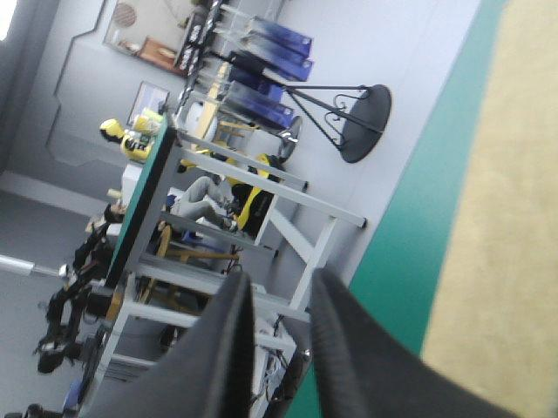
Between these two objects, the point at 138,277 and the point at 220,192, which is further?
the point at 220,192

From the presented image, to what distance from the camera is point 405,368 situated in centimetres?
7.1

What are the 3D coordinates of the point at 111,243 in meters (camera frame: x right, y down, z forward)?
(-1.082, 0.368, 2.854)

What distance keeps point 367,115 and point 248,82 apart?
0.845m

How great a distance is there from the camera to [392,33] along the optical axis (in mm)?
3031

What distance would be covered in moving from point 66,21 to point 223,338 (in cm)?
574.4

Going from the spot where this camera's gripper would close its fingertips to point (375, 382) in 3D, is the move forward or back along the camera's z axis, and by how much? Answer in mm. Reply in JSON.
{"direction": "back", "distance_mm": 54}

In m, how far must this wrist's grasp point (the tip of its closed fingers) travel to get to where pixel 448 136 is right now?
0.471

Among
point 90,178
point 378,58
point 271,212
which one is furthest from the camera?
point 90,178

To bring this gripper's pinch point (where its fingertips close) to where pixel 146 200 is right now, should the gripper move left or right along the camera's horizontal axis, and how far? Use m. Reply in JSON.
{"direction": "left", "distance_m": 0.628}

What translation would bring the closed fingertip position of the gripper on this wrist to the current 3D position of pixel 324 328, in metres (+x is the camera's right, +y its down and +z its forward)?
(0.010, 0.002, -0.019)

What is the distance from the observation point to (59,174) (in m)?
5.379

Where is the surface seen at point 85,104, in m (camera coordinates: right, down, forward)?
(-2.273, -0.995, 5.208)

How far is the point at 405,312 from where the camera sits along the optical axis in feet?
1.629

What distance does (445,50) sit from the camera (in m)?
2.368

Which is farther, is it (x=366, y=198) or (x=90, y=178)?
(x=90, y=178)

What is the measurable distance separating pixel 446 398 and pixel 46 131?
19.315 feet

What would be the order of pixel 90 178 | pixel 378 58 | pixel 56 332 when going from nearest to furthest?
1. pixel 56 332
2. pixel 378 58
3. pixel 90 178

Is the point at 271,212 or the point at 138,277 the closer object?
the point at 138,277

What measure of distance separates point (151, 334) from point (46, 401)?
2.237 feet

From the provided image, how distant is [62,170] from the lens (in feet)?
17.614

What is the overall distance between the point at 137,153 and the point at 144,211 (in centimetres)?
180.9

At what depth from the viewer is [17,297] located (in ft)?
11.087

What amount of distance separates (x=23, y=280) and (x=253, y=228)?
2091mm

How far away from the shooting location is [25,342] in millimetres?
2985

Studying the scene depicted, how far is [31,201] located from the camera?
537.4 cm

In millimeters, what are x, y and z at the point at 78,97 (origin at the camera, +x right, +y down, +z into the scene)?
(-2347, -1080, 5167)
